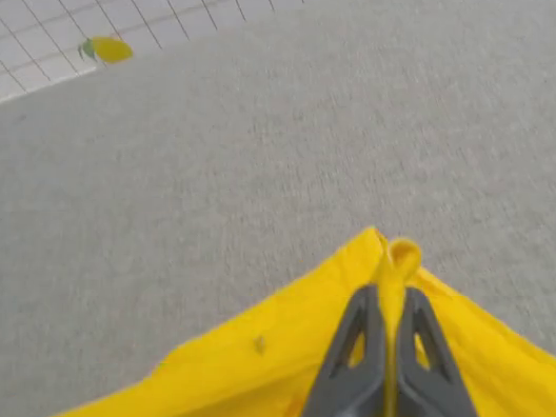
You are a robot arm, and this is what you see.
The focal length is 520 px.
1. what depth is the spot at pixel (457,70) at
I'd say 25.1 cm.
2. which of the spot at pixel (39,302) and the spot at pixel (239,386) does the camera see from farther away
That's the spot at pixel (39,302).
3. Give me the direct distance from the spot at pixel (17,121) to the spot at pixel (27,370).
Approximately 21.4 cm.
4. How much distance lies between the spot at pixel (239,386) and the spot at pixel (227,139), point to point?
They're about 15.0 cm apart.
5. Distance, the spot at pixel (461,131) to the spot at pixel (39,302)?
About 19.6 cm, straight-line.
